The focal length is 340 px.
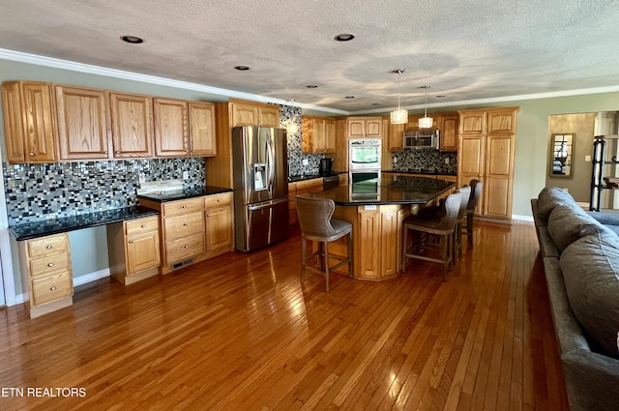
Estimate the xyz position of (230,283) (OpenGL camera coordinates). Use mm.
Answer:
(-878, -872, -3732)

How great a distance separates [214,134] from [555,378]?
174 inches

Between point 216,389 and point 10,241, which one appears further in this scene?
point 10,241

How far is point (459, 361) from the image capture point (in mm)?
2322

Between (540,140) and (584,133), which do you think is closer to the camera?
(540,140)

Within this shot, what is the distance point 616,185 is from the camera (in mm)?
4898

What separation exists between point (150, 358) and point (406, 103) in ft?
21.6

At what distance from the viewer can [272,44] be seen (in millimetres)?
3027

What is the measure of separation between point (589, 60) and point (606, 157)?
148 inches

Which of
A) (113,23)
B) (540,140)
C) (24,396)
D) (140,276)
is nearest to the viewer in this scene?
(24,396)

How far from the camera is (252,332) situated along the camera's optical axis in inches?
108

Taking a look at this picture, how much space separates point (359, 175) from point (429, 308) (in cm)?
493

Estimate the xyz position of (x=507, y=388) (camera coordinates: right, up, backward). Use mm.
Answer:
(1215, -1123, -2059)

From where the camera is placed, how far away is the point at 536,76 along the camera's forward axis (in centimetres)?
459

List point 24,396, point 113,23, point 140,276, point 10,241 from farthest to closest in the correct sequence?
point 140,276, point 10,241, point 113,23, point 24,396

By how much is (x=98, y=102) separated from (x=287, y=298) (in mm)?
2806

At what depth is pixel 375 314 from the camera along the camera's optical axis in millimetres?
2986

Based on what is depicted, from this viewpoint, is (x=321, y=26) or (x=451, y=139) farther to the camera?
(x=451, y=139)

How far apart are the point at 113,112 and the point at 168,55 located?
921mm

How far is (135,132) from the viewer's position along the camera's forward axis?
383cm

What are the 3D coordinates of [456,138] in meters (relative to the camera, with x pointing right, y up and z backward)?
(2.99, 1.36, -6.85)

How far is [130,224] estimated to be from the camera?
362 cm

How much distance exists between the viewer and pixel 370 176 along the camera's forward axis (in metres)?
7.77
